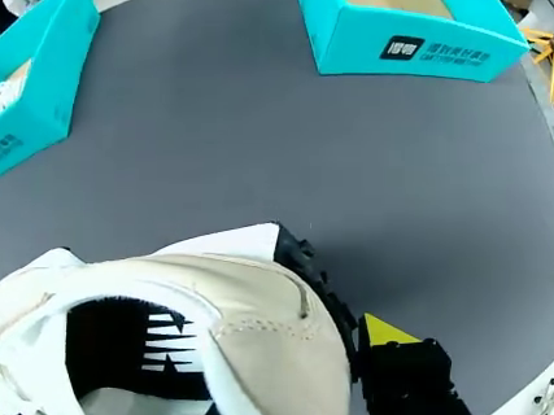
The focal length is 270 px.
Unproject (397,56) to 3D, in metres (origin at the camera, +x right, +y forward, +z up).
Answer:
(0.165, 0.329, 0.227)

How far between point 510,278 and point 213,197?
49.2cm

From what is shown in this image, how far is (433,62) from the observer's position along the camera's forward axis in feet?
1.115

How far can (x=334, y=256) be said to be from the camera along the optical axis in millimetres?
330

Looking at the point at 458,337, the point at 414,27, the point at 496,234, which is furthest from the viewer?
the point at 496,234

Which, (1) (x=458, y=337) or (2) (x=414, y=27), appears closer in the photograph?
(2) (x=414, y=27)

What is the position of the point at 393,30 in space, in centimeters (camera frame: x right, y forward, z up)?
(13.4, 27.2, 23.1)

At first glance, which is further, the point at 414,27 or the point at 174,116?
the point at 174,116

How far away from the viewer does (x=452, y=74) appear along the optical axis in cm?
37.2

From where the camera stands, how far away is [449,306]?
0.320m

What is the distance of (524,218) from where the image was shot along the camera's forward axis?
0.347 meters

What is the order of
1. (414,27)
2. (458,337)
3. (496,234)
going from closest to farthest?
(414,27), (458,337), (496,234)

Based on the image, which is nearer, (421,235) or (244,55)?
(421,235)

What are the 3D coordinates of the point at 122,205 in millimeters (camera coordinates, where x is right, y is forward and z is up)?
(-216, 335, 4)

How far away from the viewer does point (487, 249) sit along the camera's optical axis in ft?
1.101

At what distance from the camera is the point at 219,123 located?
0.356m

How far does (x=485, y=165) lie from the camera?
36.0 cm

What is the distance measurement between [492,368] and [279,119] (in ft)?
1.784

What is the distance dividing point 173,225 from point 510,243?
531 millimetres

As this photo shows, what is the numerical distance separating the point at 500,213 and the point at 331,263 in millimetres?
312

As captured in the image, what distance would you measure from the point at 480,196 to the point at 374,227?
205 mm

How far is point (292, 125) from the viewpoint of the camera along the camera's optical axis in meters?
0.358

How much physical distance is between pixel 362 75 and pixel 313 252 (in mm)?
280
